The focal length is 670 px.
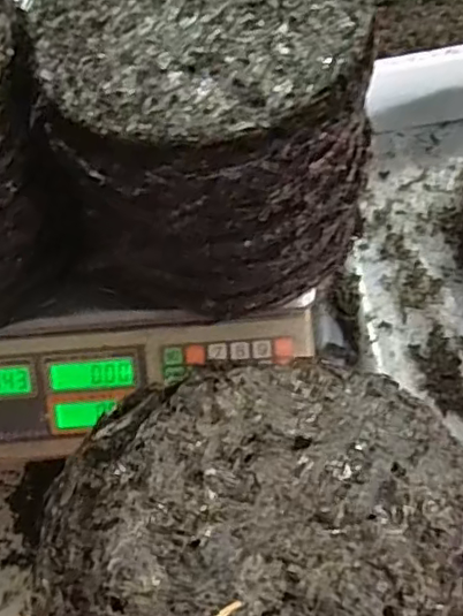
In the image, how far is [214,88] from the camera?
37.7 centimetres

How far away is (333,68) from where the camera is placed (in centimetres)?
37.3

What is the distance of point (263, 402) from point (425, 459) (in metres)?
0.087

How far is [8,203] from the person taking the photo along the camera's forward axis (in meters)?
0.449

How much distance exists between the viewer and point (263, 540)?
1.047ft

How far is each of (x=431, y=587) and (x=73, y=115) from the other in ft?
1.020

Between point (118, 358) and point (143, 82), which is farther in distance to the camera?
point (118, 358)

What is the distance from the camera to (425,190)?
0.703 meters

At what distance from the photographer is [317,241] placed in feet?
1.431

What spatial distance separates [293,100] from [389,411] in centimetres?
17.4

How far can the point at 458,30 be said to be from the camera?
74.0 cm

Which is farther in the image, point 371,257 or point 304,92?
point 371,257

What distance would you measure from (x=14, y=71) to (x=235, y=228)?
170mm

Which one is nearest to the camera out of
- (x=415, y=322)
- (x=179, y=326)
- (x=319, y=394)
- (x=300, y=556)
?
(x=300, y=556)

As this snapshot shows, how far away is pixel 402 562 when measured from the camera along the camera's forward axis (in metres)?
0.321

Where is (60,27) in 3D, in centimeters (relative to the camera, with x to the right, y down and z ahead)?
(-10.3, -17.0, 40.9)

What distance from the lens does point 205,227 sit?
0.413m

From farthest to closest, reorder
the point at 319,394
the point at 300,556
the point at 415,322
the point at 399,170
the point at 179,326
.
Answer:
the point at 399,170
the point at 415,322
the point at 179,326
the point at 319,394
the point at 300,556

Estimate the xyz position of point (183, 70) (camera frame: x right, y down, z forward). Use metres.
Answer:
(-0.027, -0.135, 0.386)

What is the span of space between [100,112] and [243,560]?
0.822ft

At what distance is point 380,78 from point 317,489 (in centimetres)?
47.9

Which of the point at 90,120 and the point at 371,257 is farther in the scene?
the point at 371,257

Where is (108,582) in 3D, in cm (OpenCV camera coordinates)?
(-5.6, 12.4, 30.0)
